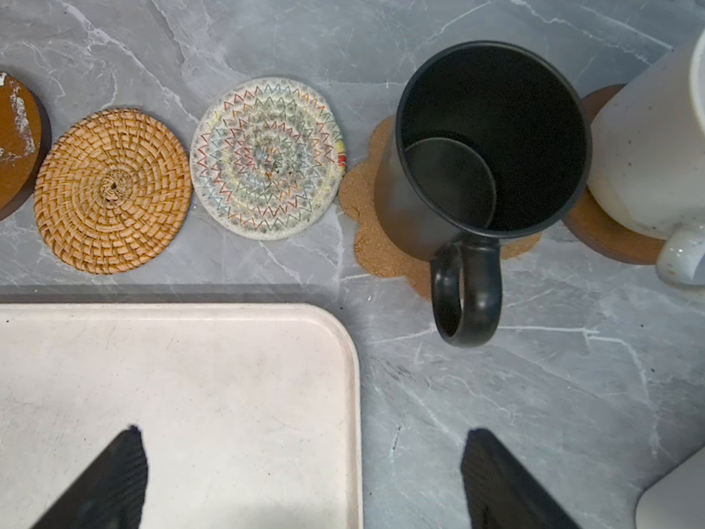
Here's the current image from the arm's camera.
The spot at pixel (188, 420) lies at roughly 25.5 centimetres from the camera.
From the spot at pixel (154, 451) to the spot at pixel (239, 20) it is 27.5 centimetres.
The photo places the spot at pixel (501, 36) at a depth of 29.4 centimetres.
From the lens, the spot at pixel (614, 436) is about 26.9 centimetres away.
The spot at pixel (185, 66) lies at a distance from the spot at pixel (614, 436) of about 35.0 centimetres.
